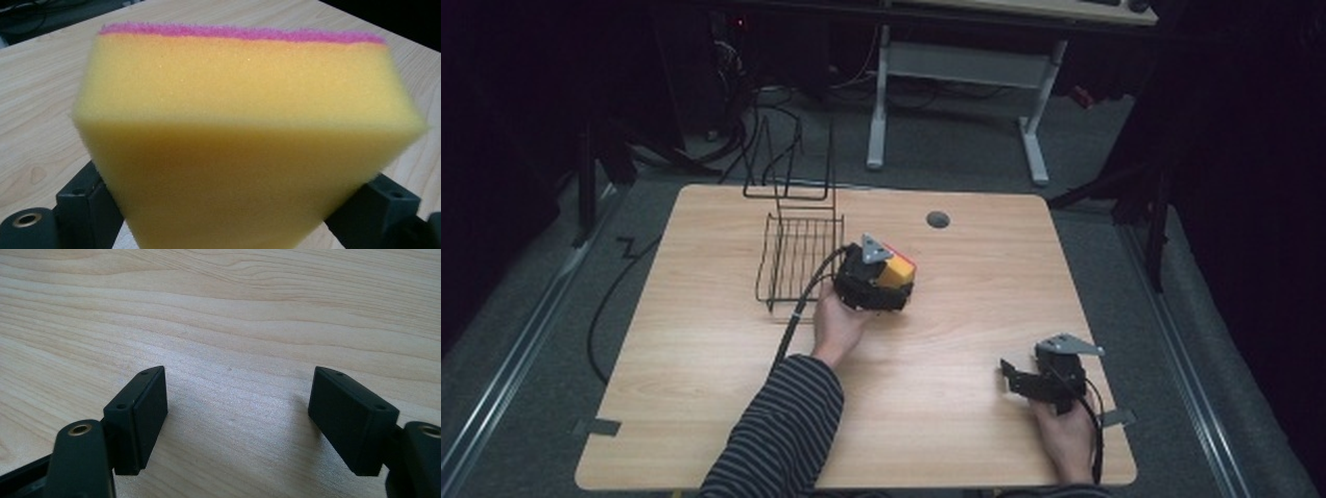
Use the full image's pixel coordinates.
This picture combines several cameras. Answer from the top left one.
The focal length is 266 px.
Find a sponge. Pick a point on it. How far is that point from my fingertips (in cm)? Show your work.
Where the fingertips would meet: at (217, 164), depth ~ 11.4 cm
Sponge: at (248, 141), depth ~ 4.8 cm
Ahead = object depth - fingertip depth = 4.8 - 11.4 = -6.6 cm
Right of the fingertips ~ 0.0 cm
Down from the fingertips ~ -0.8 cm
Total distance = sqrt(ahead**2 + right**2 + down**2) = sqrt((-6.6)**2 + 0.0**2 + (-0.8)**2) = 6.6 cm
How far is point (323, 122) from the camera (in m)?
0.045
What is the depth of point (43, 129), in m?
0.219
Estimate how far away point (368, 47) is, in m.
0.051
